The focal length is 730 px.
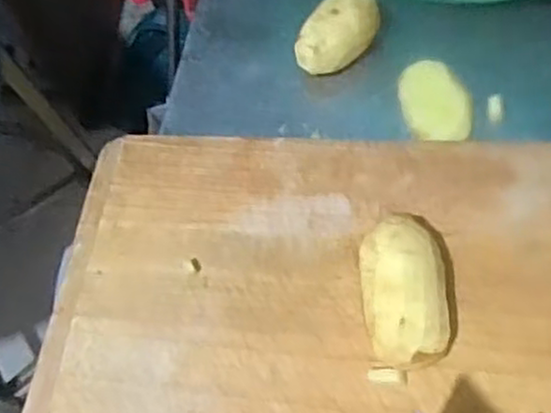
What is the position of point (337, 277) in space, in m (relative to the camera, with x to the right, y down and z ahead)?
(0.041, 0.045, 0.460)

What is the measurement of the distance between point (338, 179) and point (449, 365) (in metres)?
0.144

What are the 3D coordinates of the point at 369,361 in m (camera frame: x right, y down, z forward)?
(0.057, 0.092, 0.434)

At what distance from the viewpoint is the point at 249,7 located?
1.994 feet

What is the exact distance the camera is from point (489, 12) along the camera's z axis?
0.560 meters

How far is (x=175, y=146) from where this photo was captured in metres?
0.528

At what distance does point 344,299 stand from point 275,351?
0.171ft

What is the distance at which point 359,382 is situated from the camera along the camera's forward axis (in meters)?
0.430

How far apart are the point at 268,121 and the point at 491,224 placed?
187 millimetres

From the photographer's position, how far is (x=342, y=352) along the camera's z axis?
43.9 centimetres

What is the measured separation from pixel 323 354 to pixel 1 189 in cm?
99.0

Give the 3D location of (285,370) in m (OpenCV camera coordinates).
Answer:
(0.008, 0.097, 0.441)

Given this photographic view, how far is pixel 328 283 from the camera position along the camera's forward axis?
18.10 inches

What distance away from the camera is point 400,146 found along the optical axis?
19.73 inches

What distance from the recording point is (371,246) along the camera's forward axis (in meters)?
0.427

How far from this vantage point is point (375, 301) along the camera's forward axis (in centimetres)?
41.7

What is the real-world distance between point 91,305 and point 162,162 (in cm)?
10.7

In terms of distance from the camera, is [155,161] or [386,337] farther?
[155,161]

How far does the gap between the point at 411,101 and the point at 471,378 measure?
8.34 inches

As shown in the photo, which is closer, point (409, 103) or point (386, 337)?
point (386, 337)
